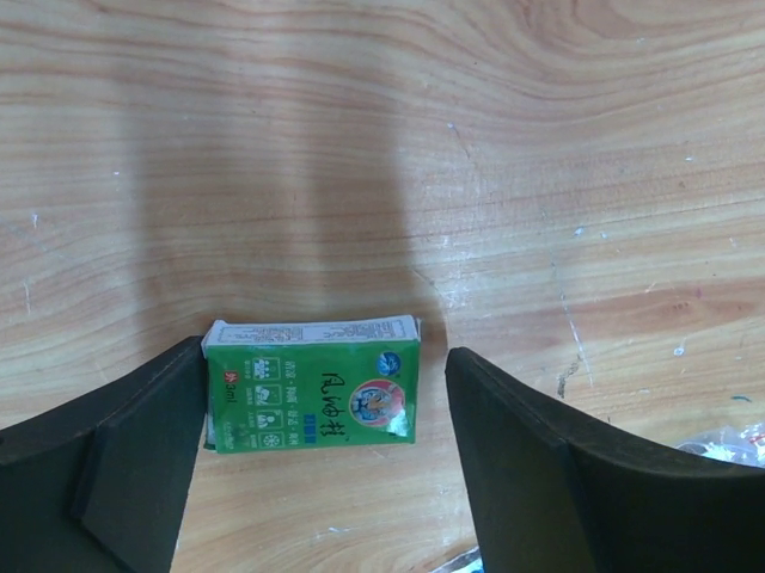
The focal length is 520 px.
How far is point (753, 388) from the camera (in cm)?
17.0
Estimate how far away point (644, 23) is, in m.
0.13
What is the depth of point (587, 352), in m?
0.16
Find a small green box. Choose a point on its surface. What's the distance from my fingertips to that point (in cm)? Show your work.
Where the fingertips would meet: pixel (327, 356), depth ~ 14.9 cm
Small green box: pixel (311, 381), depth ~ 13.7 cm
Forward = object depth - fingertip depth = 13.7 - 14.9 = -1.2 cm
Right of the fingertips ~ -0.4 cm
Down from the fingertips ~ 0.5 cm
Distance = sqrt(forward**2 + right**2 + down**2) = sqrt((-1.2)**2 + (-0.4)**2 + 0.5**2) = 1.4 cm
